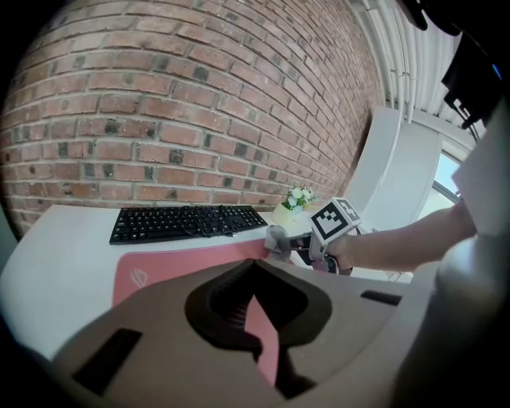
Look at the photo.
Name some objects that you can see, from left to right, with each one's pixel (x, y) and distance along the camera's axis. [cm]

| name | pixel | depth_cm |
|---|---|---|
| black keyboard | [204, 214] | 34.2 |
| potted white flower | [298, 198] | 41.2 |

